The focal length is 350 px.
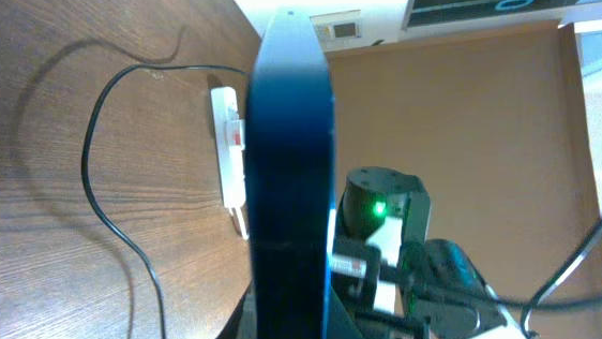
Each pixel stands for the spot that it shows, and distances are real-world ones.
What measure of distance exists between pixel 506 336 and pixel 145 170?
1.259ft

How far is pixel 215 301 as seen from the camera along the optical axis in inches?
21.47

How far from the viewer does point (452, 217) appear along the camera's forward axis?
0.92 metres

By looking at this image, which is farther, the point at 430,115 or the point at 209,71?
the point at 430,115

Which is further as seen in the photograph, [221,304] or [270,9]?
[270,9]

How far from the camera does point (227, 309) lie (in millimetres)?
591

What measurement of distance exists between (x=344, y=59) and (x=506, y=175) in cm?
53.5

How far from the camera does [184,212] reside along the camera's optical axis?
18.35 inches

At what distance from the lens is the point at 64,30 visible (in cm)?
28.6

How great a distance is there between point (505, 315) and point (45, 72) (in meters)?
0.42

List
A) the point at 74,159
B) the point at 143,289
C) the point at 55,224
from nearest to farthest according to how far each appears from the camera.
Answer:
1. the point at 55,224
2. the point at 74,159
3. the point at 143,289

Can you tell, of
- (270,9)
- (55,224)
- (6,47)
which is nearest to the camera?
(6,47)

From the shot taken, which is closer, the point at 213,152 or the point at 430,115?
the point at 213,152

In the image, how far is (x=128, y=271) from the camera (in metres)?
0.35

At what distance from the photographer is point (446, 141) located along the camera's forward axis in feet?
3.08

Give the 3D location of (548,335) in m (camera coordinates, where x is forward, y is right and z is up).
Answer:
(0.867, 0.608, -0.406)

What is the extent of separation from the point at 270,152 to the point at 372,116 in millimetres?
964

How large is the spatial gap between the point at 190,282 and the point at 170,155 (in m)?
0.17

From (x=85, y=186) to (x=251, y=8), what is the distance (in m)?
0.59

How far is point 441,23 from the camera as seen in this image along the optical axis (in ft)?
3.05

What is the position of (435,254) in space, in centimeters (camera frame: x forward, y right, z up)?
(31.5, 12.0, -7.6)

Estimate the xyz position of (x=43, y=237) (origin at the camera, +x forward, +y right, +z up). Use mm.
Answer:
(257, -195, -51)

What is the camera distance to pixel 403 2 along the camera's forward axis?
0.79 metres
